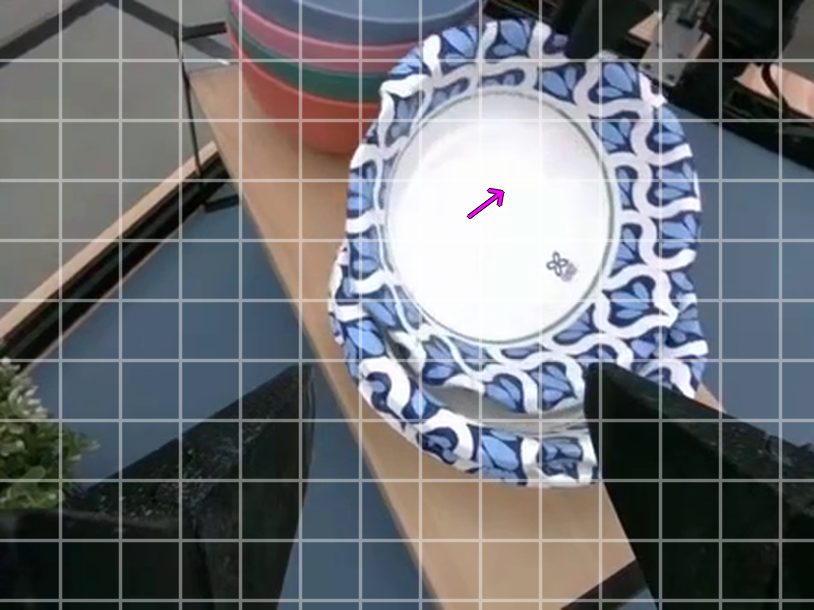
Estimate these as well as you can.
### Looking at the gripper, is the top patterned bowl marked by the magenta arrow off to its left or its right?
right

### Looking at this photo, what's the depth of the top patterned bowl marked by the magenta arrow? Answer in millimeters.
297 mm

